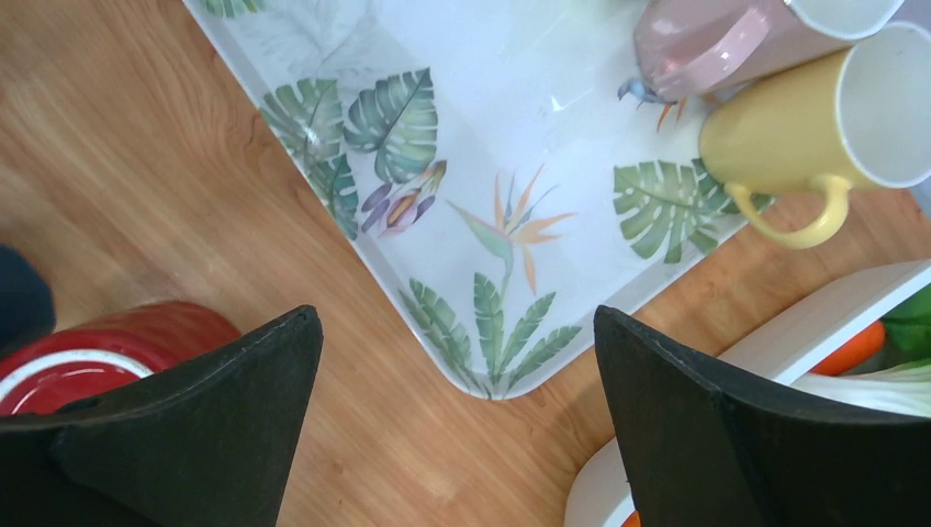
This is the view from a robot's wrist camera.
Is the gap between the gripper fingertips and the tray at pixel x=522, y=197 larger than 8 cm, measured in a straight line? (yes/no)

Yes

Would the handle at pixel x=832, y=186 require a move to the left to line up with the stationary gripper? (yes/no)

Yes

